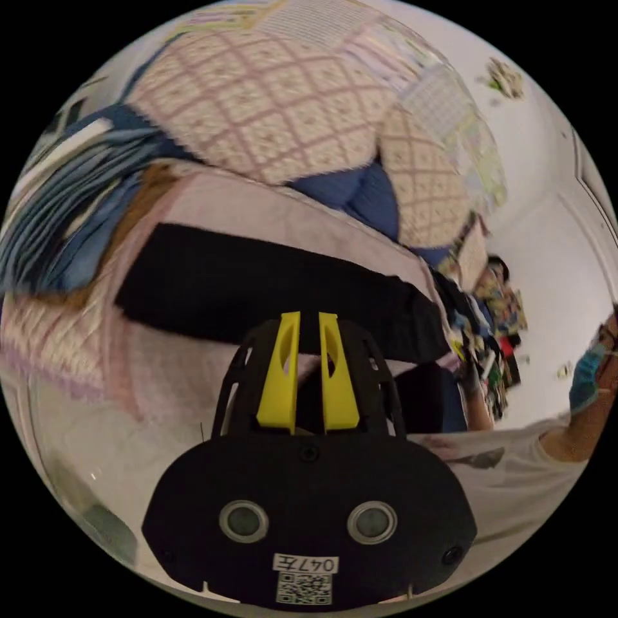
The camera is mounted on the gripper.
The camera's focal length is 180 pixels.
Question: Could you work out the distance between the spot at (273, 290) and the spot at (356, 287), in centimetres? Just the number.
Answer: 30.5

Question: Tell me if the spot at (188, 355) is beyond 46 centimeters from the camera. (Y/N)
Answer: N.

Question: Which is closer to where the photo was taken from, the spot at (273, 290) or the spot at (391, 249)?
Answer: spot at (273, 290)

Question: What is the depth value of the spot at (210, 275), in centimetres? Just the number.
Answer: 36.1

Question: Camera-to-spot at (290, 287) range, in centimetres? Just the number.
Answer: 47.0

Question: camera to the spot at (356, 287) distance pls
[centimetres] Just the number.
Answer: 61.2

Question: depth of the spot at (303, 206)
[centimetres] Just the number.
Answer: 72.9

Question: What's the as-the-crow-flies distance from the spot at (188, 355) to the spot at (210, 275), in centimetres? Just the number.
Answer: 17.6

